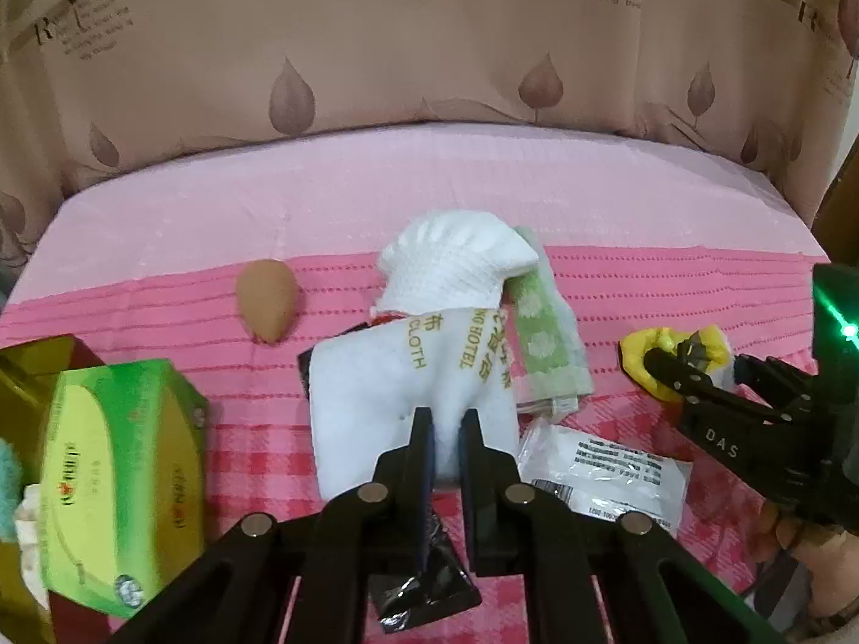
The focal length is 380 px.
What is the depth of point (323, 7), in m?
0.268
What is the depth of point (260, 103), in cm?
33.3
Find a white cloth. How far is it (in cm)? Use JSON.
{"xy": [402, 385], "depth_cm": 13.0}
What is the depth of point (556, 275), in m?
0.274
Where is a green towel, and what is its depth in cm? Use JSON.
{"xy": [543, 336], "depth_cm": 19.0}
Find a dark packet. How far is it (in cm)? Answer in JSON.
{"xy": [427, 582], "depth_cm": 13.8}
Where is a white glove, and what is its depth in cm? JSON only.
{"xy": [457, 263], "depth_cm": 19.5}
